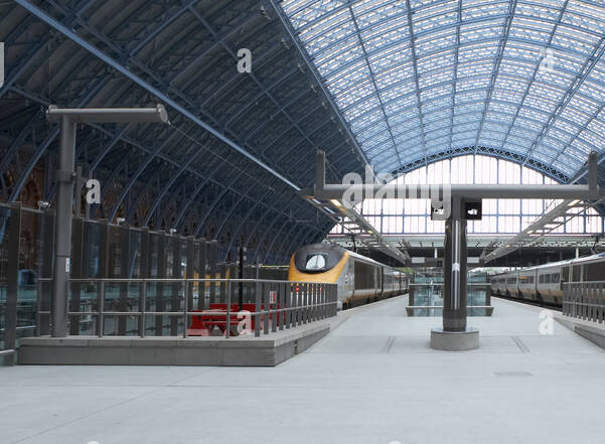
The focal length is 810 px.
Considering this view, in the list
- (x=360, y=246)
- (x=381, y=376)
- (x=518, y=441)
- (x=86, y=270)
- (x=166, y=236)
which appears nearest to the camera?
(x=518, y=441)

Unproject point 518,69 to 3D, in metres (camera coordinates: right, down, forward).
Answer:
(17.26, -12.11, 63.51)

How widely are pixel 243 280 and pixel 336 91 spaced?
42.8 meters

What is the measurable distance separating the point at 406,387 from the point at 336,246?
1032 inches

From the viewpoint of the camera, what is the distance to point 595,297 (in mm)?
21785

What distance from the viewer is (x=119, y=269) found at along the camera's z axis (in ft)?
58.2

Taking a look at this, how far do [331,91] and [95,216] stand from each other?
19.7 meters

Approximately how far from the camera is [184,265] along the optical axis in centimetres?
2069

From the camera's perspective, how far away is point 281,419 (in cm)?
899

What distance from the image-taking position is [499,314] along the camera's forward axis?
3691cm

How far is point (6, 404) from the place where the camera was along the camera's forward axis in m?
10.2

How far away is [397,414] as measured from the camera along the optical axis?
30.3 ft

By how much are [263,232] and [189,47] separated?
37403mm

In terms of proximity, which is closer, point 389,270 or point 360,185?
point 360,185

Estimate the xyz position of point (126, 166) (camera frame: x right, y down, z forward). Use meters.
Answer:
(-9.60, -3.03, 46.48)

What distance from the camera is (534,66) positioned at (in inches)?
2448

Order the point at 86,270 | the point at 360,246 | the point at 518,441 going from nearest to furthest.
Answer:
the point at 518,441, the point at 86,270, the point at 360,246

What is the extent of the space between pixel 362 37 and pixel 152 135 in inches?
566

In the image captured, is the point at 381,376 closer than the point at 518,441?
No

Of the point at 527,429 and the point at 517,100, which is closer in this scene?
the point at 527,429

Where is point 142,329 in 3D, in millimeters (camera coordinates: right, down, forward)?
(-2982, 2045, 15782)

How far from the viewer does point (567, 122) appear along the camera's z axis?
7318 cm

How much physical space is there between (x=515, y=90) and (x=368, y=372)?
5938 centimetres
